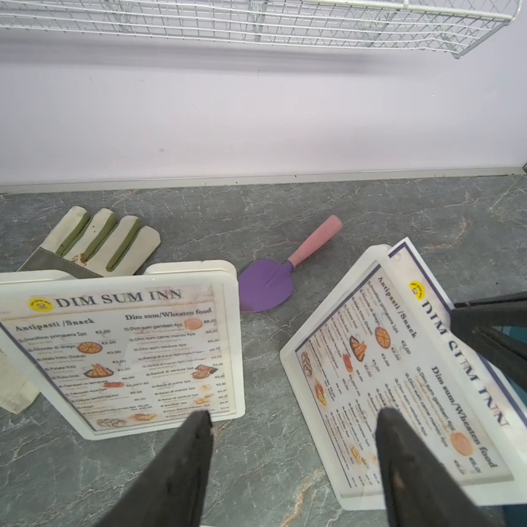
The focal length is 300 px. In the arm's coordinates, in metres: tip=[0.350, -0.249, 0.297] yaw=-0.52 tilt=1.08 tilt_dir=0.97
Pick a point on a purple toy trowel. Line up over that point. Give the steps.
Purple toy trowel: pixel (265, 282)
Spot straight below the gripper: (251, 462)
Gap right in the picture ≈ 0.007 m
Gap up in the picture ≈ 0.210 m
Picture right, in the arm's axes = (cos(yaw), sin(yaw)) = (cos(-0.52), sin(-0.52)) = (0.868, -0.497)
Picture up, in the arm's axes = (-sin(yaw), cos(yaw)) = (0.497, 0.868)
Move = gap right · picture right + gap up · picture up = 0.007 · (0.868, -0.497) + 0.210 · (0.497, 0.868) = (0.110, 0.179) m
Goal = tip + move = (0.350, -0.249) + (0.110, 0.179) = (0.460, -0.070) m
Length of the move = √(0.110² + 0.179²) = 0.210 m
Lined up before moving (within 0.02 m)? 0.210 ≥ 0.02, so no
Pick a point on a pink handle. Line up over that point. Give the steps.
Pink handle: pixel (332, 225)
Spot straight below the gripper: (251, 462)
Gap right in the picture ≈ 0.110 m
Gap up in the picture ≈ 0.298 m
Picture right, in the arm's axes = (cos(yaw), sin(yaw)) = (cos(-0.52), sin(-0.52)) = (0.868, -0.497)
Picture up, in the arm's axes = (-sin(yaw), cos(yaw)) = (0.497, 0.868)
Move = gap right · picture right + gap up · picture up = 0.110 · (0.868, -0.497) + 0.298 · (0.497, 0.868) = (0.244, 0.204) m
Goal = tip + move = (0.350, -0.249) + (0.244, 0.204) = (0.594, -0.045) m
Length of the move = √(0.244² + 0.204²) = 0.318 m
Lined up before moving (within 0.02 m)? 0.318 ≥ 0.02, so no
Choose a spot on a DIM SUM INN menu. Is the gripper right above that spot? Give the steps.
DIM SUM INN menu: pixel (127, 346)
Spot straight below the gripper: (251, 462)
Gap right in the picture ≈ -0.106 m
Gap up in the picture ≈ 0.067 m
Picture right, in the arm's axes = (cos(yaw), sin(yaw)) = (cos(-0.52), sin(-0.52)) = (0.868, -0.497)
Picture up, in the arm's axes = (-sin(yaw), cos(yaw)) = (0.497, 0.868)
Move = gap right · picture right + gap up · picture up = -0.106 · (0.868, -0.497) + 0.067 · (0.497, 0.868) = (-0.059, 0.111) m
Goal = tip + move = (0.350, -0.249) + (-0.059, 0.111) = (0.291, -0.138) m
Length of the move = √((-0.059)² + 0.111²) = 0.126 m
Lined up (within 0.02 m)? 0.126 ≥ 0.02, so no
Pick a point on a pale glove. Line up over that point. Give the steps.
Pale glove: pixel (89, 247)
Spot straight below the gripper: (251, 462)
Gap right in the picture ≈ -0.250 m
Gap up in the picture ≈ 0.247 m
Picture right, in the arm's axes = (cos(yaw), sin(yaw)) = (cos(-0.52), sin(-0.52)) = (0.868, -0.497)
Picture up, in the arm's axes = (-sin(yaw), cos(yaw)) = (0.497, 0.868)
Move = gap right · picture right + gap up · picture up = -0.250 · (0.868, -0.497) + 0.247 · (0.497, 0.868) = (-0.094, 0.339) m
Goal = tip + move = (0.350, -0.249) + (-0.094, 0.339) = (0.256, 0.090) m
Length of the move = √((-0.094)² + 0.339²) = 0.352 m
Lined up before moving (within 0.02 m)? 0.352 ≥ 0.02, so no
